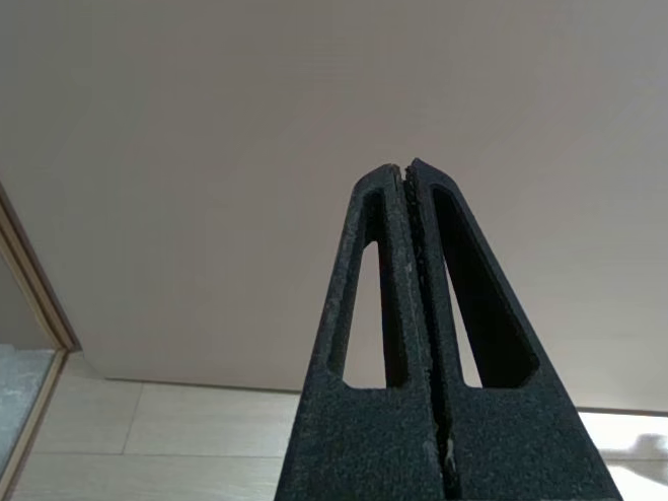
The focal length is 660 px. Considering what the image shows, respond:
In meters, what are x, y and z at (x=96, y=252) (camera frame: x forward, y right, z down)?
(0.810, -0.290, 0.001)

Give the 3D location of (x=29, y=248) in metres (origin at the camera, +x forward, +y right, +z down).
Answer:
(0.849, -0.390, -0.003)

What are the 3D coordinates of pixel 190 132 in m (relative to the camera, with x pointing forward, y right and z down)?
(0.666, -0.147, -0.120)

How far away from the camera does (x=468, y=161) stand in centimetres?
65.1

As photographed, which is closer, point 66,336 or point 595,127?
point 595,127

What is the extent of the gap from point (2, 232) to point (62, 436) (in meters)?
0.307

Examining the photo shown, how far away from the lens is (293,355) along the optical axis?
0.906 m

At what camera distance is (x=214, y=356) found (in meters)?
0.934

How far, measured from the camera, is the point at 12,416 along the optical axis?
0.954 metres

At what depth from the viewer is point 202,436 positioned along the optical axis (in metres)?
0.934

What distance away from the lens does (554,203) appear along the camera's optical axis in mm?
673

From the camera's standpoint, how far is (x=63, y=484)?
2.937 ft

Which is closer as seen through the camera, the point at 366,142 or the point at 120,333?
the point at 366,142

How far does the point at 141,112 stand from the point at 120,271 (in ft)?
0.820

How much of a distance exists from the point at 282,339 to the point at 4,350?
466mm

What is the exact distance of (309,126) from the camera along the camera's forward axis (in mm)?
645

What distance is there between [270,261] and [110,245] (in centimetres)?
19.4

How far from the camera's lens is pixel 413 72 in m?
0.590

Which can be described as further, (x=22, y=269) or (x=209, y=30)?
(x=22, y=269)

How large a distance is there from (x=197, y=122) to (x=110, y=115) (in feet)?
0.294

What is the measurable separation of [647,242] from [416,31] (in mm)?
346
